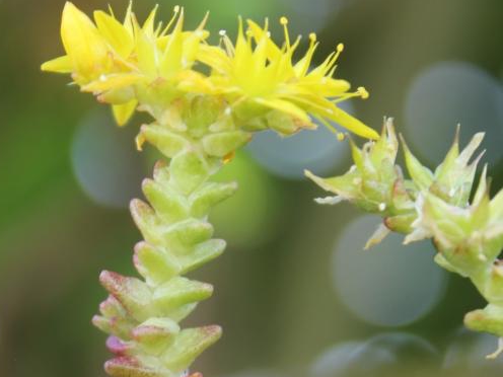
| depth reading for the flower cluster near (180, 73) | 0.11 m |
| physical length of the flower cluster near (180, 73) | 0.02 m |
